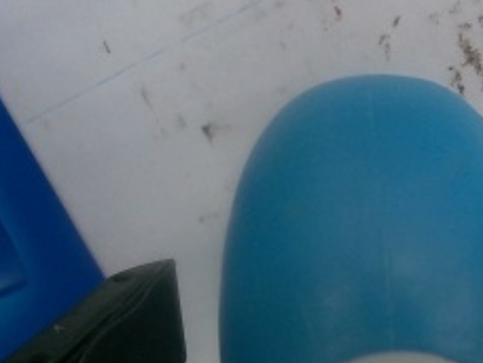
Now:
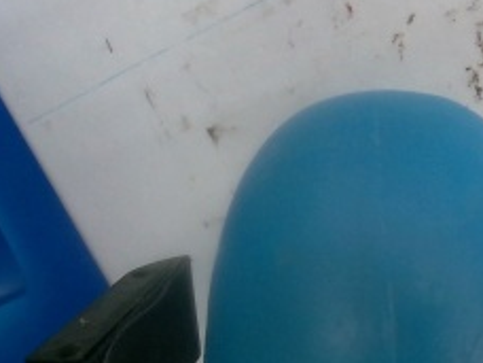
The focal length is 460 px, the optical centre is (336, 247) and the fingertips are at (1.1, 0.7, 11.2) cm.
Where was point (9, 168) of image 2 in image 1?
[9, 165]
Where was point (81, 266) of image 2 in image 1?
[79, 260]
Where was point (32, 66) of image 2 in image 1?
[31, 67]
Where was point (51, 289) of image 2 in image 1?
[51, 282]
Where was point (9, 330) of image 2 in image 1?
[11, 320]
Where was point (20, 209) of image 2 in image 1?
[20, 204]
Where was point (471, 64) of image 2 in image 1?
[453, 64]
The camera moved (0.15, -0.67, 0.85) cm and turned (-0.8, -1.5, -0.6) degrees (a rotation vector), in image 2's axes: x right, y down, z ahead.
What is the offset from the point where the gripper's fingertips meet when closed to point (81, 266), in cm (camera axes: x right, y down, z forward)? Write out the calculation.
In image 1: (79, 260)
Lens distortion: small, but there's too little parallax to triangulate reliably
Estimated depth: about 21.6 cm
Right of the camera = (x - centre x) * depth / focal length = (81 - 336) * 21.6 / 460 = -12.0 cm
Down from the camera = (y - centre y) * depth / focal length = (266 - 247) * 21.6 / 460 = 0.9 cm
From the fingertips = (right, down, depth) - fingertips = (-12.0, 0.9, 21.6) - (1.1, 0.7, 11.2) = (-13.1, 0.2, 10.4) cm
Would the fingertips close on that exact spot? no
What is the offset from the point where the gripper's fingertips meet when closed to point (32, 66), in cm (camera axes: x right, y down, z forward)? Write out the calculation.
In image 1: (31, 67)
Lens distortion: small
With the camera's turn undone = (31, 67) rotated by (0.8, 1.5, 0.6) degrees = (48, 60)
Shift in x = 48 - 32 = 16 px
Pixels from centre = 48 - 336 = -288 px
Depth = (focal length * move right - pixels from centre * move ahead) / shift = (460 * 0.15 - (-288) * 0.85) / 16 = (69 - (-244.8)) / 16 = 313.8 / 16 = 19.6 cm
Right of the camera: about -13.1 cm
Down from the camera: about -7.8 cm
From the fingertips = (right, down, depth) - fingertips = (-13.1, -7.8, 19.6) - (1.1, 0.7, 11.2) = (-14.2, -8.5, 8.4) cm
Would the fingertips close on that exact spot? no
